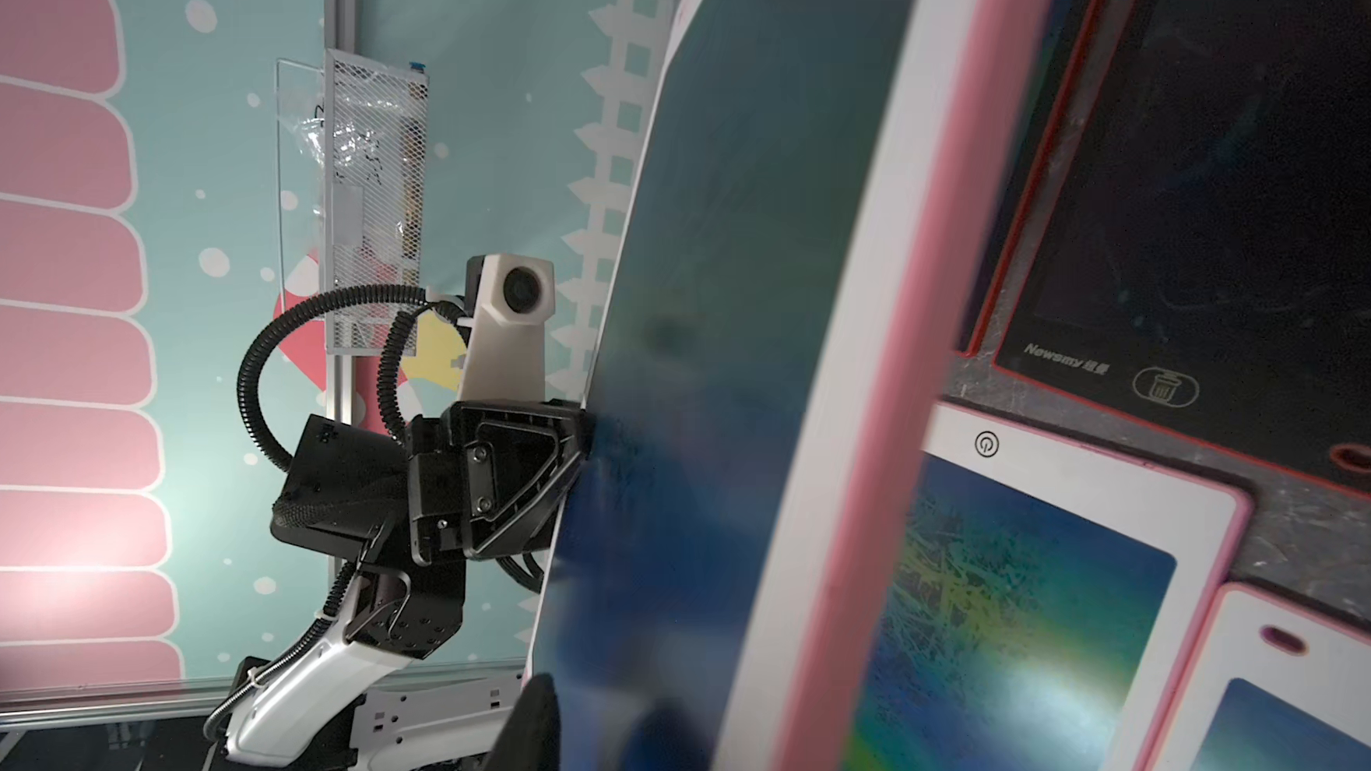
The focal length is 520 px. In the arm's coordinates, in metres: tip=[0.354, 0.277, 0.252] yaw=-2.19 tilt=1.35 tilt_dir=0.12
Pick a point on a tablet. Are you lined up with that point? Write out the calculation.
Tablet: at (1064, 545)
Where the gripper would land if lowered vertically: (622, 715)
Error right in the image ≈ -0.066 m (measured parallel to the ground, though from here the point appears right of the landing spot)
Error up in the image ≈ 0.046 m
Image right, in the arm's axes = (cos(yaw), sin(yaw)) = (cos(-2.19), sin(-2.19)) = (-0.580, -0.814)
Image up, in the arm's axes = (-sin(yaw), cos(yaw)) = (0.814, -0.580)
Move = error right * image right + error up * image up = -0.066 * (-0.580, -0.814) + 0.046 * (0.814, -0.580) = (0.076, 0.027) m
Target = tip + move = (0.354, 0.277) + (0.076, 0.027) = (0.430, 0.304) m
Distance to move = sqrt(0.076^2 + 0.027^2) = 0.081 m
Lined up (within 0.02 m)? 0.081 >= 0.02, so no
